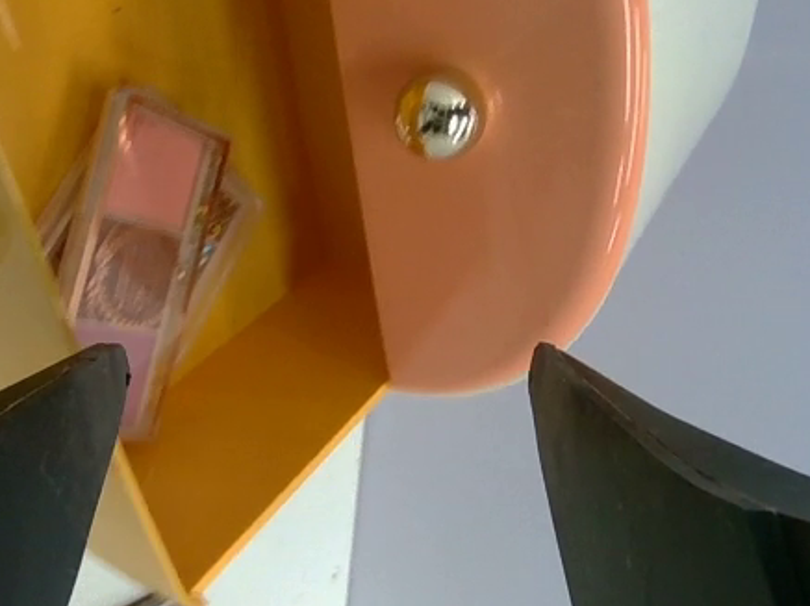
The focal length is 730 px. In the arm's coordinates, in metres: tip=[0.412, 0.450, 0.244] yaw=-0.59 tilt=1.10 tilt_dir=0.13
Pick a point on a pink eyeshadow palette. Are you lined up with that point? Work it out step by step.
Pink eyeshadow palette: pixel (143, 249)
Spot straight below the gripper: (9, 276)
Gap right in the image ≈ 0.031 m
Gap up in the image ≈ 0.005 m
Image right, in the arm's axes = (cos(yaw), sin(yaw)) = (cos(-0.59), sin(-0.59)) = (0.831, -0.556)
Image up, in the arm's axes = (-sin(yaw), cos(yaw)) = (0.556, 0.831)
Move = gap right * image right + gap up * image up = 0.031 * (0.831, -0.556) + 0.005 * (0.556, 0.831) = (0.029, -0.013) m
Goal = tip + move = (0.412, 0.450) + (0.029, -0.013) = (0.441, 0.437) m
Length of the move = sqrt(0.029^2 + (-0.013)^2) = 0.032 m
Lined up (within 0.02 m)? 0.032 >= 0.02, so no
